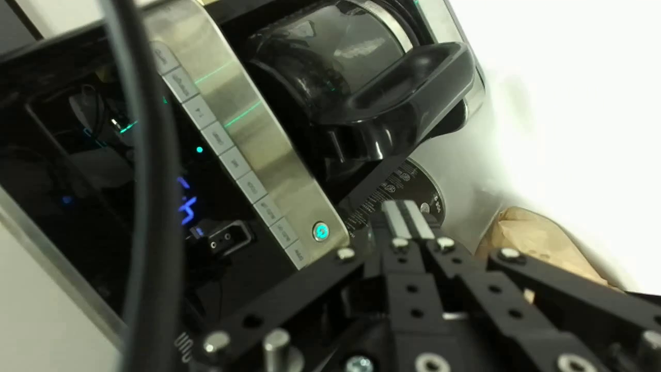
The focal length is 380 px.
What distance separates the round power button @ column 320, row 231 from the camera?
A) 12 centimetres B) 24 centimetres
B)
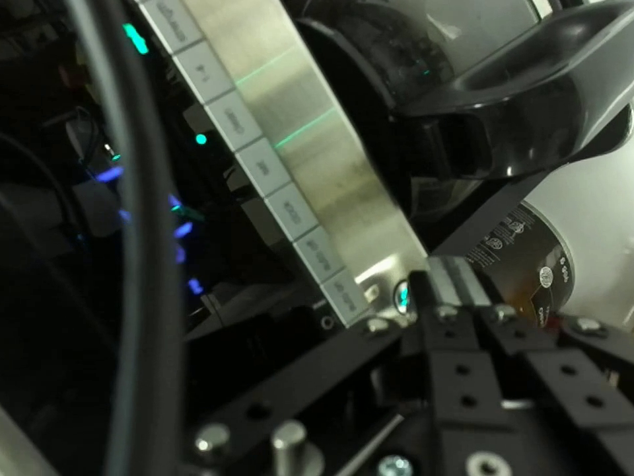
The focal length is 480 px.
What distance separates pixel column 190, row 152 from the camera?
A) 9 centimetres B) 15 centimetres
B)
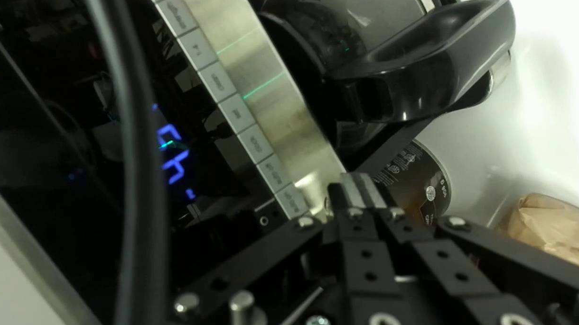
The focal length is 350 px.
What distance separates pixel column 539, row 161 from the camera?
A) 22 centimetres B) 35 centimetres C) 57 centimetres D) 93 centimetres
B)
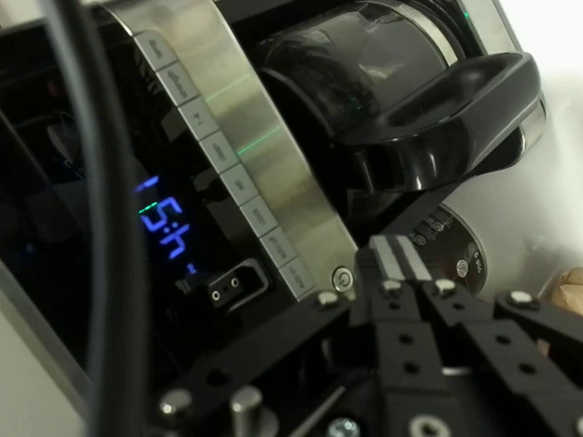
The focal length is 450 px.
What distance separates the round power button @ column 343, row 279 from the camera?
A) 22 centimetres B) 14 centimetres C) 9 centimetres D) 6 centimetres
A)
